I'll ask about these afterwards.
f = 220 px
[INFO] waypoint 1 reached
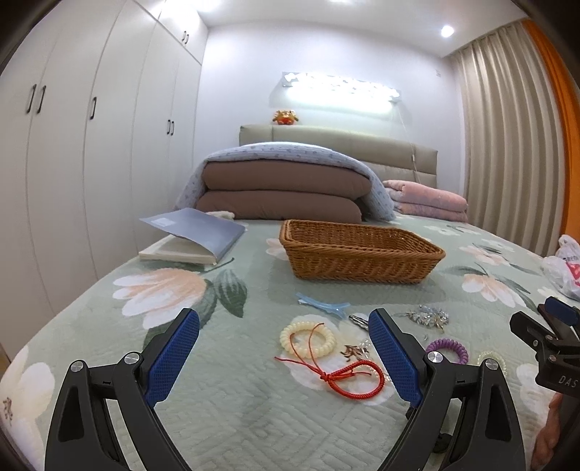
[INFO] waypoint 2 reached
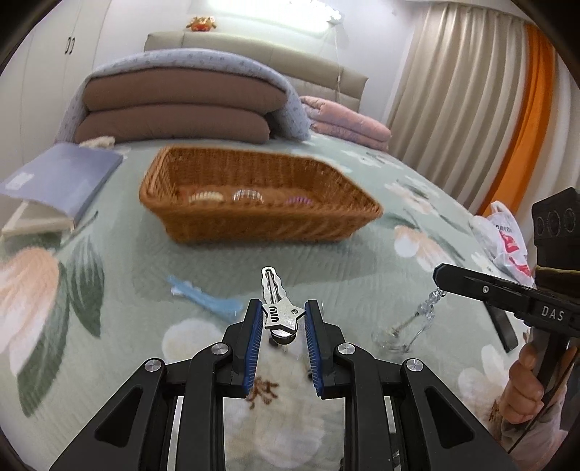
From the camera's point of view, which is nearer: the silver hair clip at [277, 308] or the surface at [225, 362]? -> The surface at [225, 362].
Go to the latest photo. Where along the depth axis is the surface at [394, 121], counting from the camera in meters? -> Around 1.872 m.
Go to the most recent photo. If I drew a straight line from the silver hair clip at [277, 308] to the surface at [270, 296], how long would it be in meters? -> Around 0.012 m.
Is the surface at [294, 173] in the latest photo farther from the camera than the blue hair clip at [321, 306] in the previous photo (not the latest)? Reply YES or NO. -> YES.
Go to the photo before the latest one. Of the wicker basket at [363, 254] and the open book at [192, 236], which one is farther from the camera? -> The open book.
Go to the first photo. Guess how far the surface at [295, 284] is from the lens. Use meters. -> Around 0.338 m.
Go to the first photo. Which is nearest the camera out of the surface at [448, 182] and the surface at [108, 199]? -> The surface at [108, 199].
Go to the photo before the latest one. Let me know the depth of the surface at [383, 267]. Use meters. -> Around 0.329 m.
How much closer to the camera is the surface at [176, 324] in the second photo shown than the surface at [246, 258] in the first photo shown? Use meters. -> 0.272 m.
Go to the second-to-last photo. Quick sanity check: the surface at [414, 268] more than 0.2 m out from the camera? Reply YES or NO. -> YES.
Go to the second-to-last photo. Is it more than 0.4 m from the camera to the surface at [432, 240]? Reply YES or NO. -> YES.
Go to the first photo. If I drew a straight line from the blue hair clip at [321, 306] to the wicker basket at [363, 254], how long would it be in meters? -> Around 0.096 m.
